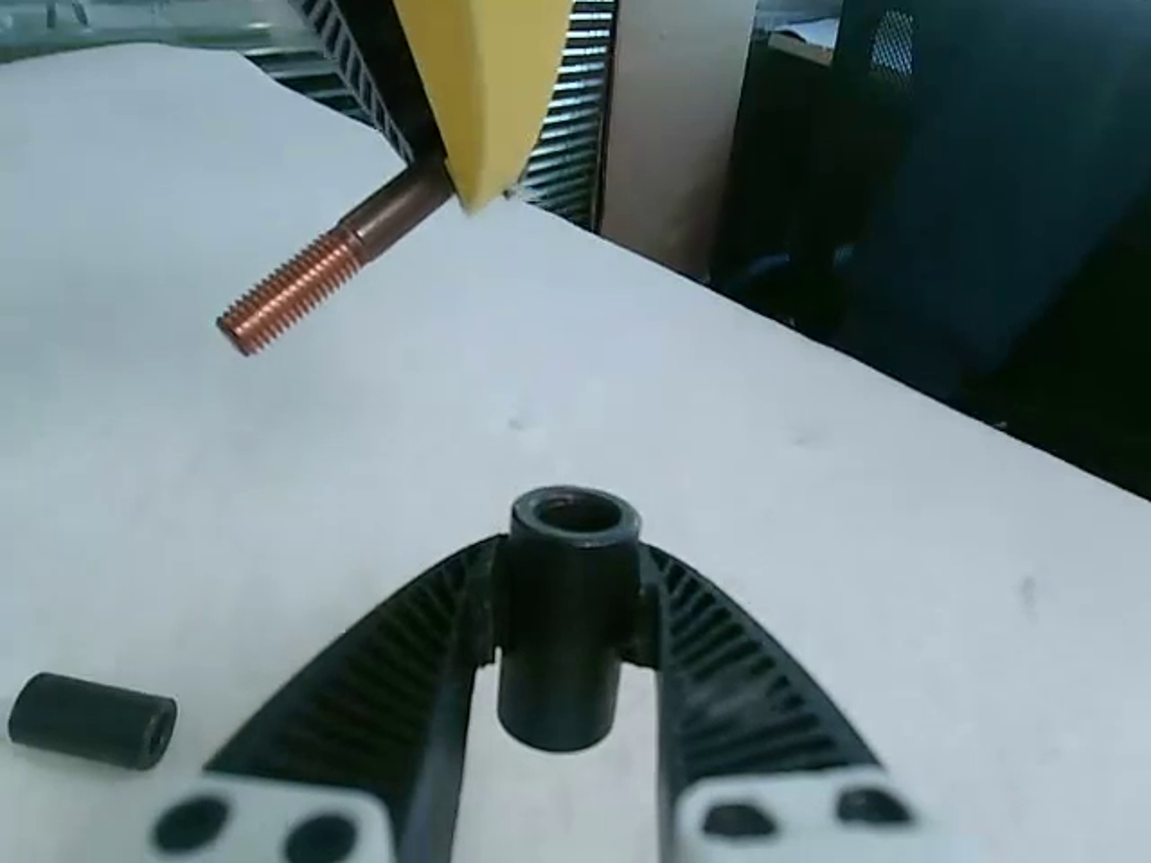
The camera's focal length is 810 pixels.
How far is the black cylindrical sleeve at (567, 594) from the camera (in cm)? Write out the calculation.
Real size ≈ 4.2 cm
Opposite edges: (562, 751), (571, 488)
Size in pixels = sqrt((571 - 562)^2 + (751 - 488)^2) = 263 px
Depth = focal length * real size / size in pixels = 810 * 4.2 / 263 = 12.9 cm
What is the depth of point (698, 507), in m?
0.320
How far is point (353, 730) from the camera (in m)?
0.087
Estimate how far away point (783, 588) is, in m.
0.295
